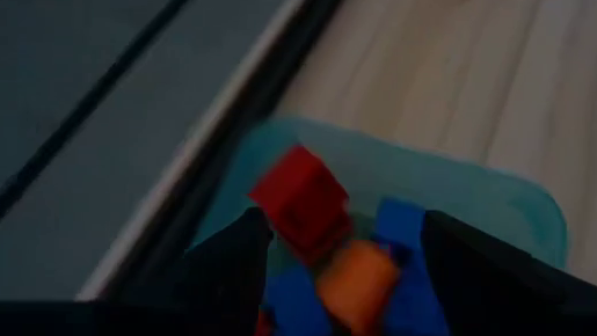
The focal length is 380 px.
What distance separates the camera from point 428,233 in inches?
4.06

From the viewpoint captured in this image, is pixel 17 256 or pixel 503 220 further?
pixel 17 256

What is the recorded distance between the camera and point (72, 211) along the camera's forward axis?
1.207 metres

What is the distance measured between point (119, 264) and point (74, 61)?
1.612 meters

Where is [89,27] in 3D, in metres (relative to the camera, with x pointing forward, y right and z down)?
(1.599, -0.873, -0.591)

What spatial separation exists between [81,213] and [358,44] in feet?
3.955

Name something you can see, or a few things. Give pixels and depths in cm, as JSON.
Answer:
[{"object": "red block", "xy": [300, 196], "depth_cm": 14.8}, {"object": "orange block", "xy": [355, 283], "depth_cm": 15.4}]

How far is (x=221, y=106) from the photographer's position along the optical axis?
23.5 cm

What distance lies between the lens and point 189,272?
68mm

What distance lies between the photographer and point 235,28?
1.486m

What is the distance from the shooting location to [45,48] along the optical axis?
1571 millimetres

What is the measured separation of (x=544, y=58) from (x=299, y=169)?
195 millimetres

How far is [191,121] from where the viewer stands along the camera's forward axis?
4.287ft

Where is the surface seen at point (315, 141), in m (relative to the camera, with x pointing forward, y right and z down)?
(0.165, 0.008, -0.011)

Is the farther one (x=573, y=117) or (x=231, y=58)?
(x=231, y=58)

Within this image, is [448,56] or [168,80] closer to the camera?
[448,56]

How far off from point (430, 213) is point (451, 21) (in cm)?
20.7

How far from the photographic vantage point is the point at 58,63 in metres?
1.523
